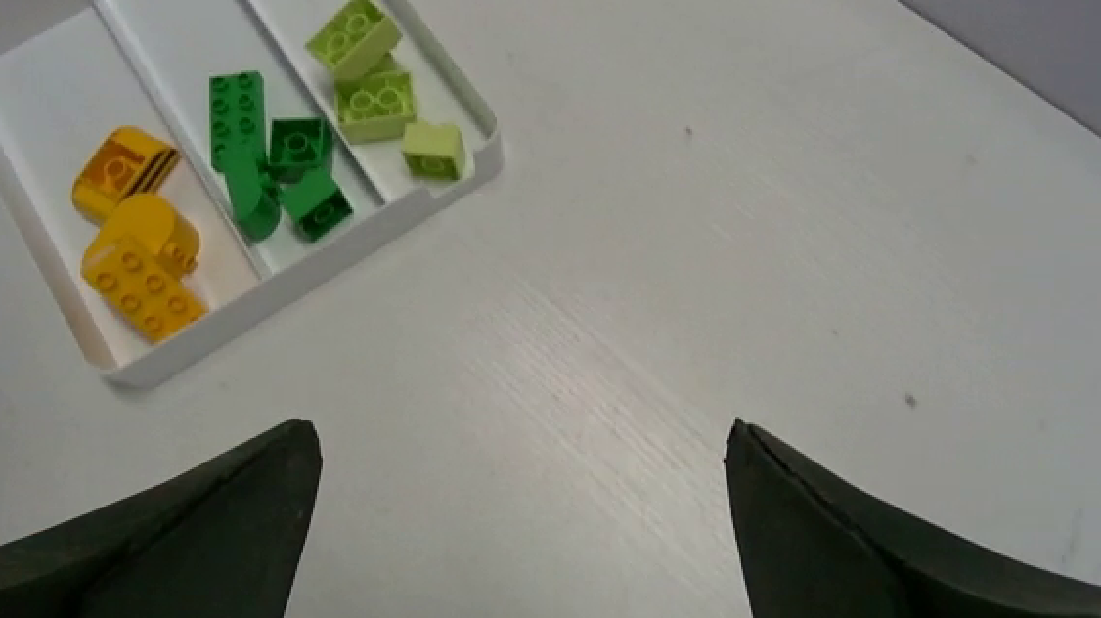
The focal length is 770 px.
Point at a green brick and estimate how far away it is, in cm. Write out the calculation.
Position in the image: (360, 32)
Edges: (328, 67), (382, 13)
Span in the image = sqrt((382 - 328)^2 + (67 - 13)^2) = 76 px
Physical span: about 4.5 cm
Depth = focal length * physical span / span in the image = 770 * 4.5 / 76 = 45.6 cm
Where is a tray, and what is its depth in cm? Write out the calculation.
Position in the image: (108, 42)
Edges: (16, 223), (413, 13)
Span in the image = sqrt((413 - 16)^2 + (223 - 13)^2) = 449 px
Physical span: about 27.5 cm
Depth = focal length * physical span / span in the image = 770 * 27.5 / 449 = 47.2 cm
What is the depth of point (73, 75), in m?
0.49
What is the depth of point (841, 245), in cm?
45.4
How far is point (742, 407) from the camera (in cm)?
43.0
